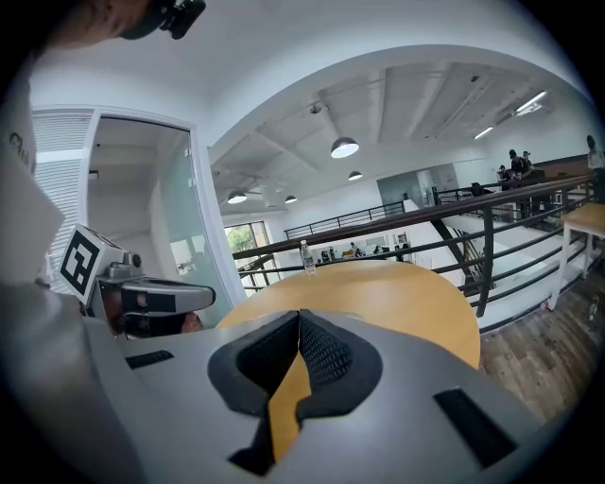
The tabletop @ (398, 289) sits 0.47 m from the camera.
The spot at (372, 216) sits 5.62 m from the camera.
The scene depth at the bottle @ (307, 257) is 0.89 m.
Going straight from the tabletop @ (398, 289) to the bottle @ (307, 257) covers 0.54 m.
